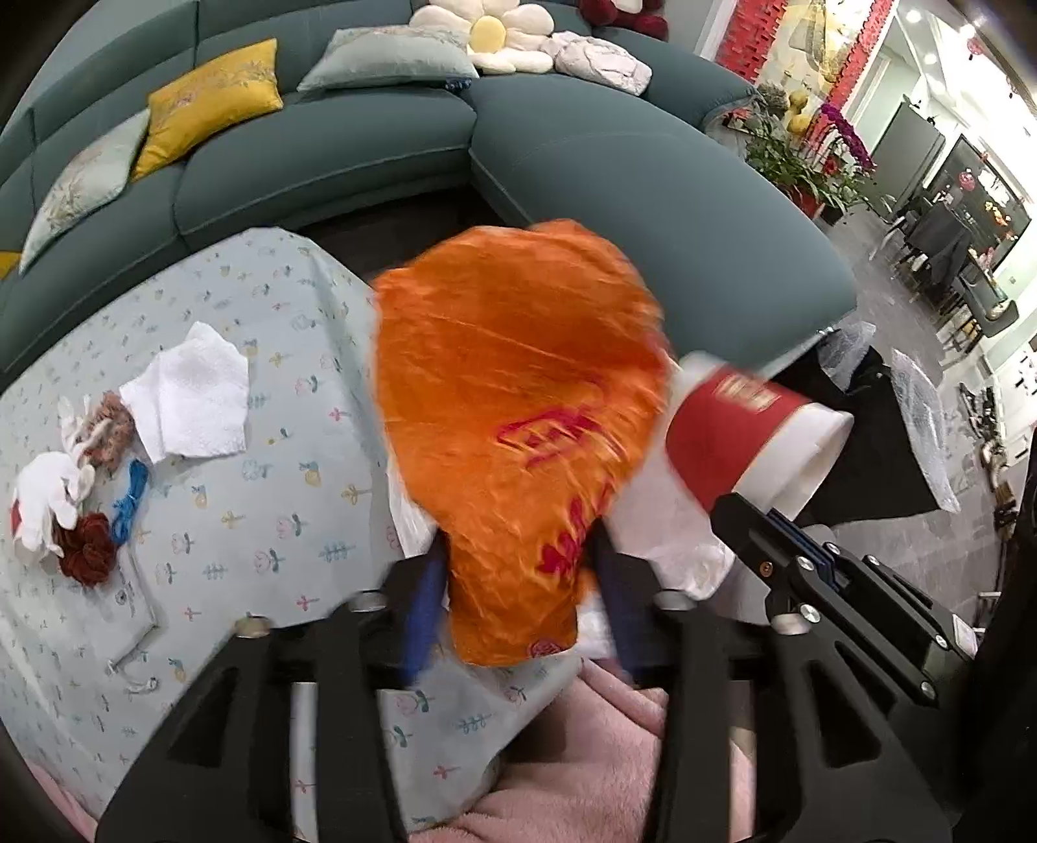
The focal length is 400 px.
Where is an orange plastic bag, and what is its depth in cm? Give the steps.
Pixel: (520, 376)
Edge pixels: (401, 473), (664, 395)
Size in the image = √((664 − 401)² + (473 − 395)²) = 274 px
True size ≈ 7.9 cm
Depth = focal length × true size ÷ size in the image = 400 × 7.9 ÷ 274 = 11.5 cm
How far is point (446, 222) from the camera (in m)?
1.05
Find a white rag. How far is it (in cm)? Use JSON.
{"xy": [188, 402], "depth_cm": 23.4}
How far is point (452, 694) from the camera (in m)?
0.20
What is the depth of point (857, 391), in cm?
62.5
